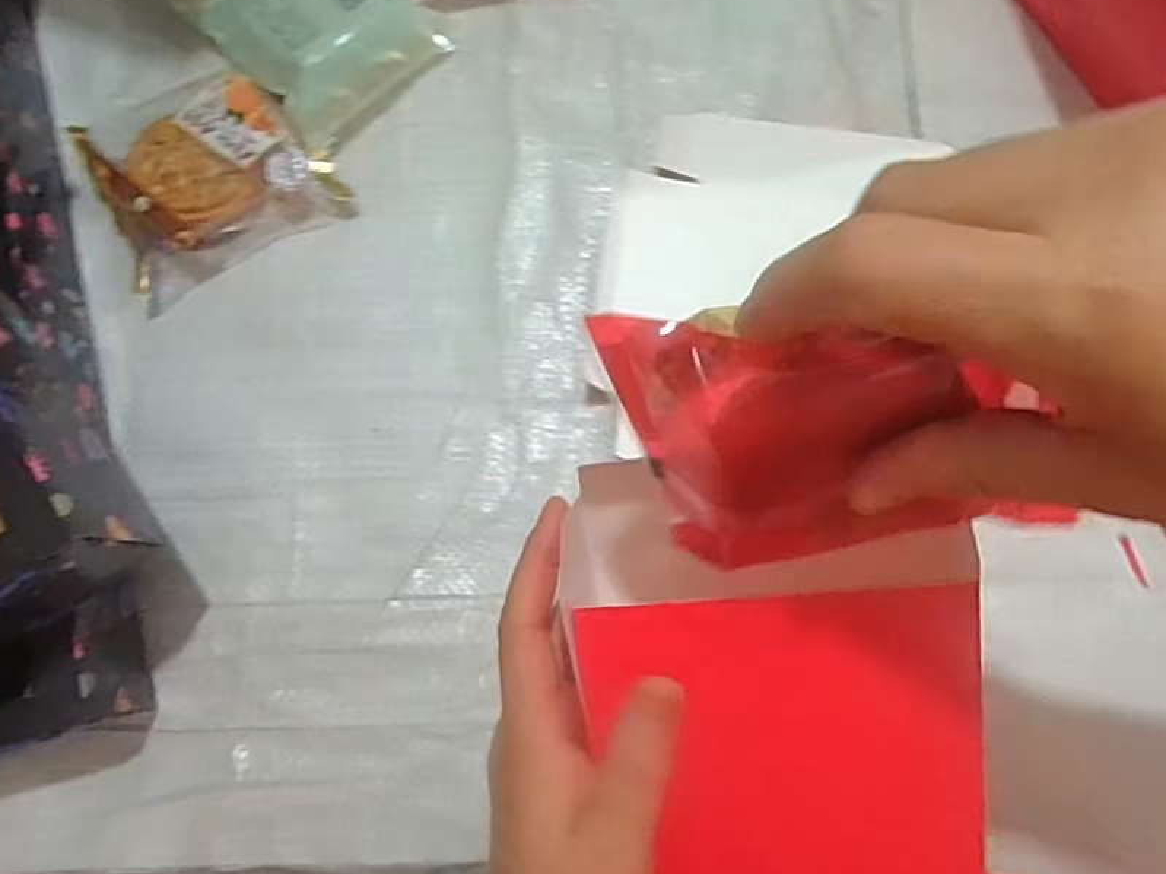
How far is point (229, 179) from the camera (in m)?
0.436
